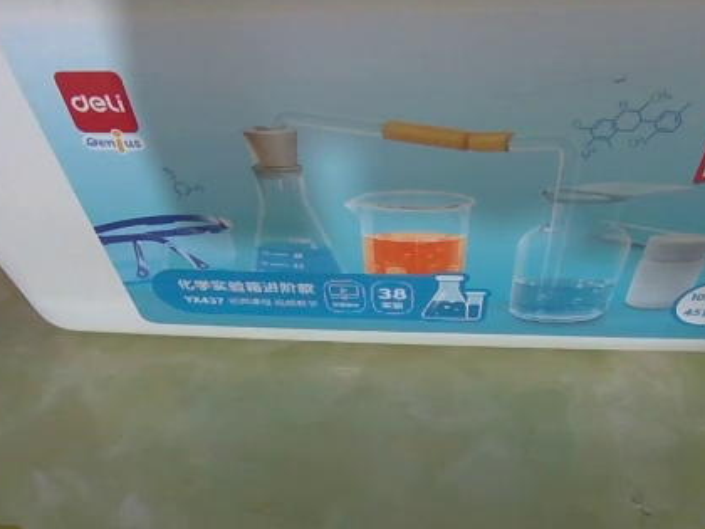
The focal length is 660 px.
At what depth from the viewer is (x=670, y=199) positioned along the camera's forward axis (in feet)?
0.499

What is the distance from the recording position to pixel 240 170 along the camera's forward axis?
157 millimetres

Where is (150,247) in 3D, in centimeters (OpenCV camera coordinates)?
(-5.5, -0.4, 18.2)

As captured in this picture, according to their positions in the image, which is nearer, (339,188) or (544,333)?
(339,188)

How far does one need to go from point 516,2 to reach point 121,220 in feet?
0.363

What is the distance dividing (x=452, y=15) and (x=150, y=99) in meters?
0.066

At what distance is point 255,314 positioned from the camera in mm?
200

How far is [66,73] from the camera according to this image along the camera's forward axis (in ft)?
0.465

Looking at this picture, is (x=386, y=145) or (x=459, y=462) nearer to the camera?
(x=386, y=145)

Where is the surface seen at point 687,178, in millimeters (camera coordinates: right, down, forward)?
(75, -19, 148)

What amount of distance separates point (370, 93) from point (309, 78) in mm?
13

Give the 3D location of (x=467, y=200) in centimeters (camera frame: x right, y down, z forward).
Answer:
(2.7, -1.5, 15.8)

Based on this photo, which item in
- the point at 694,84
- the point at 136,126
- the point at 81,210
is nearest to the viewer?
the point at 694,84

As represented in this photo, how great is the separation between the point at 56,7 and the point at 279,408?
122 millimetres

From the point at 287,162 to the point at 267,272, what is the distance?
4.1 cm

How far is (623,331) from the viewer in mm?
191

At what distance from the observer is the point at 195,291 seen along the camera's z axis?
0.194m

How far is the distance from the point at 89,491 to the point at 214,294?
6.7 centimetres

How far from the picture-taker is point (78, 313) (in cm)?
21.2

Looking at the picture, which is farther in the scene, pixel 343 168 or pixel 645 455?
pixel 645 455

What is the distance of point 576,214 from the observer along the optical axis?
6.22 inches

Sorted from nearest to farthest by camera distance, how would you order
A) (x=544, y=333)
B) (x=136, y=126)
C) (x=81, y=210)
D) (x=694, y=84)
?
(x=694, y=84) → (x=136, y=126) → (x=81, y=210) → (x=544, y=333)

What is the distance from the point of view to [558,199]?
0.155 meters
